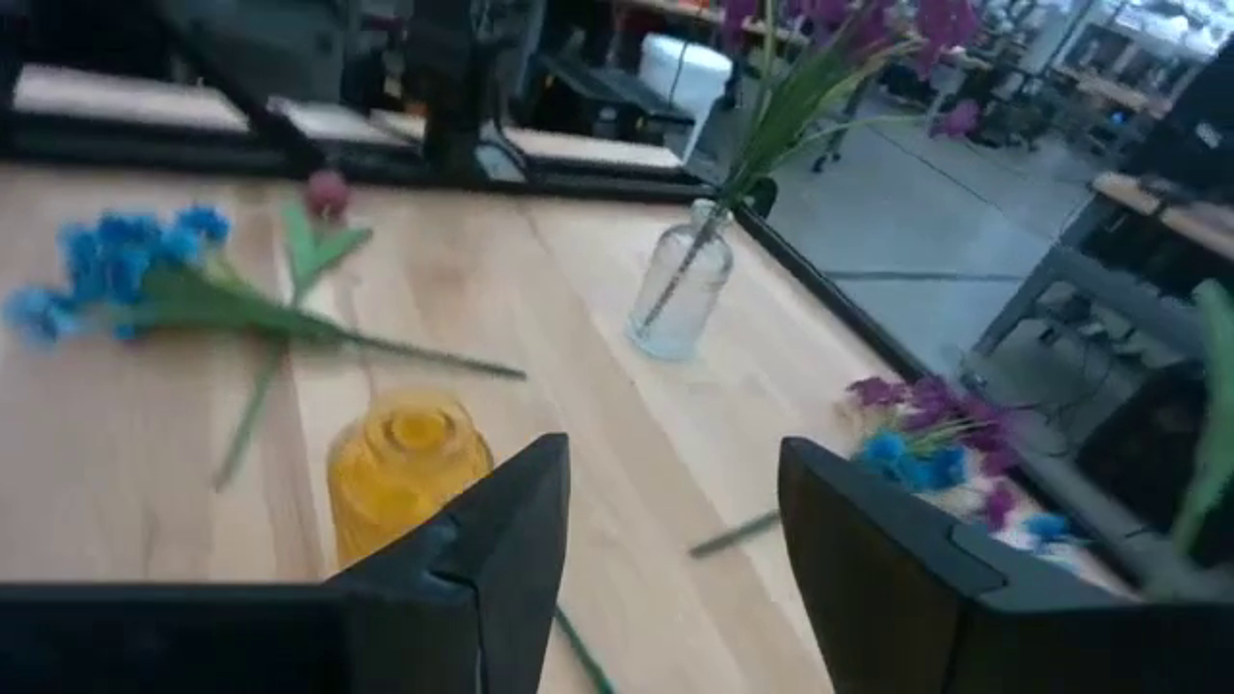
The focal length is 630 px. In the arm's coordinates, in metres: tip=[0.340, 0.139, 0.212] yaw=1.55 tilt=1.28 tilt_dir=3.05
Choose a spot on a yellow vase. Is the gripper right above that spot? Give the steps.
Yellow vase: pixel (409, 455)
Spot straight below the gripper: below the image
Gap right in the image ≈ -0.072 m
Gap up in the image ≈ 0.102 m
Image right, in the arm's axes = (cos(yaw), sin(yaw)) = (cos(1.55), sin(1.55)) = (0.021, 1.000)
Image up, in the arm's axes = (-sin(yaw), cos(yaw)) = (-1.000, 0.021)
Move = gap right × image right + gap up × image up = -0.072 × (0.021, 1.000) + 0.102 × (-1.000, 0.021) = (-0.104, -0.070) m
Target = tip + move = (0.340, 0.139) + (-0.104, -0.070) = (0.236, 0.069) m
Length of the move = √((-0.104)² + (-0.070)²) = 0.125 m
Lined up (within 0.02 m)? 0.125 ≥ 0.02, so no
